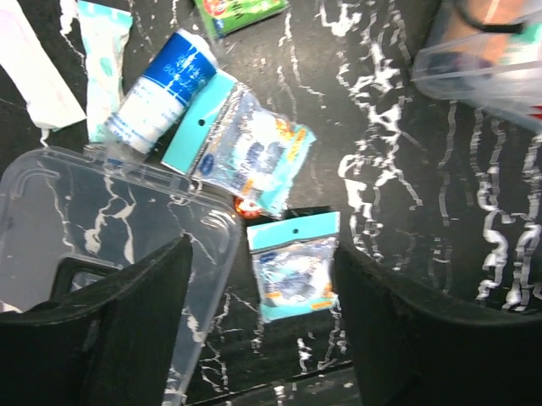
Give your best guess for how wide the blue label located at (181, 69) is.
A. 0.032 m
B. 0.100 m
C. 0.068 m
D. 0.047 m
A. 0.032 m
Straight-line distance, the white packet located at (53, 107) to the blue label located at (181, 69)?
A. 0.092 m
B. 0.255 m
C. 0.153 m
A. 0.092 m
